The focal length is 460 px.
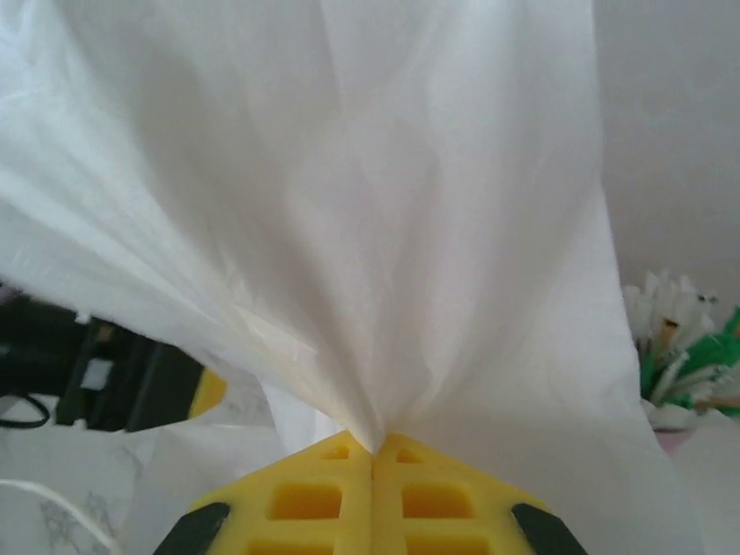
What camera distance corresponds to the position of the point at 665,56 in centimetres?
43.6

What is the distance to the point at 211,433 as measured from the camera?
0.299m

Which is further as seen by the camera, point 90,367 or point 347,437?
point 90,367

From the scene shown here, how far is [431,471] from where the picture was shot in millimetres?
73

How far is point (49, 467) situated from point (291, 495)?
654 millimetres

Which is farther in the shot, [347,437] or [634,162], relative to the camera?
[634,162]

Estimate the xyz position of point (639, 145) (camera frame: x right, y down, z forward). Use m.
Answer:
(0.300, -0.151, 0.503)

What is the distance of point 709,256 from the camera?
0.548 meters

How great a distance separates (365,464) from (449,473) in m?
0.014

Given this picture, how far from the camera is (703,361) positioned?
369 mm

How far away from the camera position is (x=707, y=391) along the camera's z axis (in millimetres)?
350

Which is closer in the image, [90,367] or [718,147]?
[90,367]

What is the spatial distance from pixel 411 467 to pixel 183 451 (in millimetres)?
261

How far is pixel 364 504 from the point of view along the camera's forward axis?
0.208 feet

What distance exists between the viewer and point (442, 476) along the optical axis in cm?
7.2

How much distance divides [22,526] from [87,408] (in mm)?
396

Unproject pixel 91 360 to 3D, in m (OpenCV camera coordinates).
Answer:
(-0.164, 0.047, 0.266)
